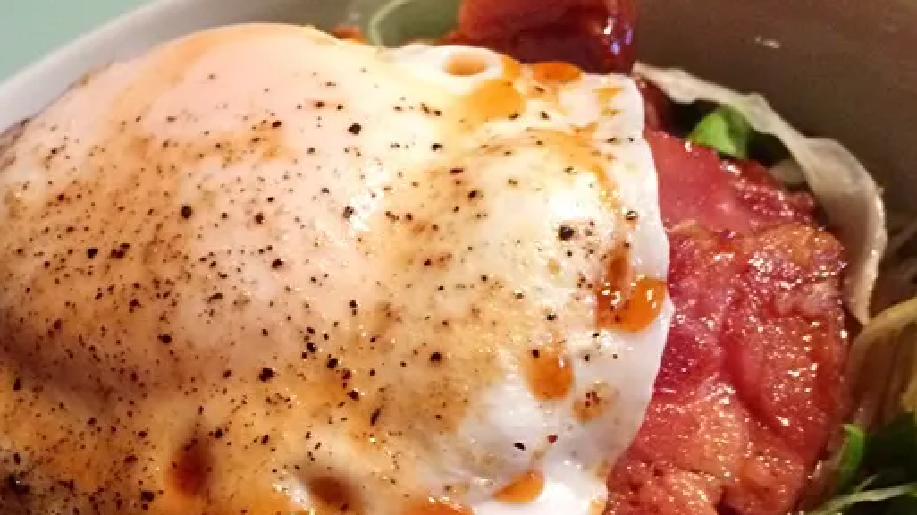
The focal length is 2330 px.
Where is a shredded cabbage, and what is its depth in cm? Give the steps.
Pixel: (817, 172)
Opposite edges: (635, 65), (883, 249)
Size in the image = √((883 - 635)² + (249 - 65)²) = 309 px
True size ≈ 3.6 cm
Depth = focal length · true size / size in the image = 2330 · 3.6 / 309 = 27.1 cm
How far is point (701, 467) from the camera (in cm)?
24.3
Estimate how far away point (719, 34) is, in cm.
28.5
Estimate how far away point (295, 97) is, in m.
0.245
